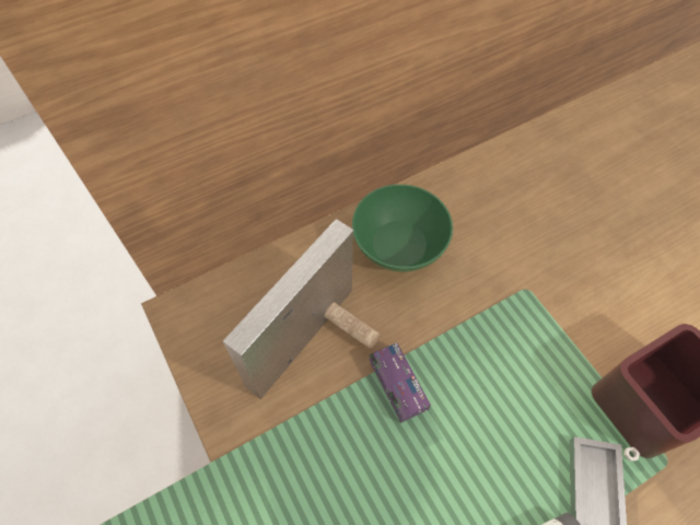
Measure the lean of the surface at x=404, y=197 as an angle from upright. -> 26 degrees.
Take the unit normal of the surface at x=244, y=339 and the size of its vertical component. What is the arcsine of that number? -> 89 degrees.
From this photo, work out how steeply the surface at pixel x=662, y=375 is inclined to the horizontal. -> 0 degrees.
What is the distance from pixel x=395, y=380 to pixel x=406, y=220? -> 23.4 cm.
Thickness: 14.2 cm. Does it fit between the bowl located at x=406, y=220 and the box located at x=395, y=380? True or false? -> False.
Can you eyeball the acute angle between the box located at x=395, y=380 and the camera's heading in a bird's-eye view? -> 26 degrees.
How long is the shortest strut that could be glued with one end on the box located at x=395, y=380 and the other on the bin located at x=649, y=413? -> 19.1 cm.
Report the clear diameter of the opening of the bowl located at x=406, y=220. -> 12.3 cm.
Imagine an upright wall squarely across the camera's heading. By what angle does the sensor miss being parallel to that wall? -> 60 degrees.
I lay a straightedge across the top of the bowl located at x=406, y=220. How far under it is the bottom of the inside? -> 4.5 cm.
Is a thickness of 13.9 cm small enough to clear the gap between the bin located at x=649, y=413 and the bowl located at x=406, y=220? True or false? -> True.
